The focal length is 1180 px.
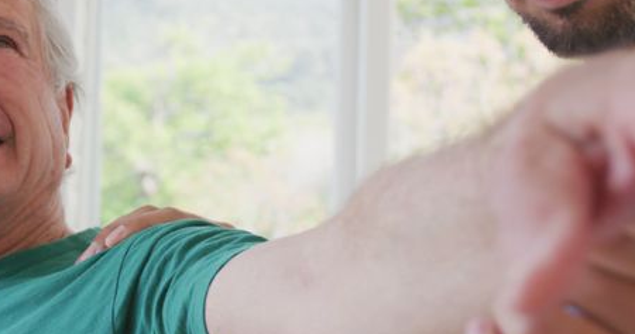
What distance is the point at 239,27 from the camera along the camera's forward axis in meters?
2.84

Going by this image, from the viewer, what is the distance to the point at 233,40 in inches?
112

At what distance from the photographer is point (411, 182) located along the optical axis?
569mm

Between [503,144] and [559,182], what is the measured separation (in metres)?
0.10

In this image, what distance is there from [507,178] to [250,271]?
393 millimetres

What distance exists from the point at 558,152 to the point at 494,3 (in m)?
3.21

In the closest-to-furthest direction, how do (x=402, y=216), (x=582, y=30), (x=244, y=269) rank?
(x=402, y=216), (x=244, y=269), (x=582, y=30)

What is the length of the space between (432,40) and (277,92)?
1.82 ft

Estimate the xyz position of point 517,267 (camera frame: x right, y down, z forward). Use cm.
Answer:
(6, 3, 37)

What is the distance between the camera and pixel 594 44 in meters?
1.17

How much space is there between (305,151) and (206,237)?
186 cm

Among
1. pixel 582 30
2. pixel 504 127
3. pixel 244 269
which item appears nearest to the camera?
pixel 504 127

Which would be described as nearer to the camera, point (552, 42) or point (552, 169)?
point (552, 169)

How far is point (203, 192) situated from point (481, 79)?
93cm

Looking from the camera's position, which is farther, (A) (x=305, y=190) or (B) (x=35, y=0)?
(A) (x=305, y=190)

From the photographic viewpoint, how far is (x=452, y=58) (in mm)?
3203

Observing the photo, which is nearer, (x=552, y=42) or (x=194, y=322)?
(x=194, y=322)

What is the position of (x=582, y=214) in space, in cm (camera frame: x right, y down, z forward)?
(8, 1, 36)

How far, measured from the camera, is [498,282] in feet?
1.77

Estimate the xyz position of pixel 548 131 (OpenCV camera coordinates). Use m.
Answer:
(0.08, -0.01, 0.40)

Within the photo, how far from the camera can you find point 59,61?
4.58 ft

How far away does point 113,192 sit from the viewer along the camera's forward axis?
9.09ft

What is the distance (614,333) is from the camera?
17.5 inches
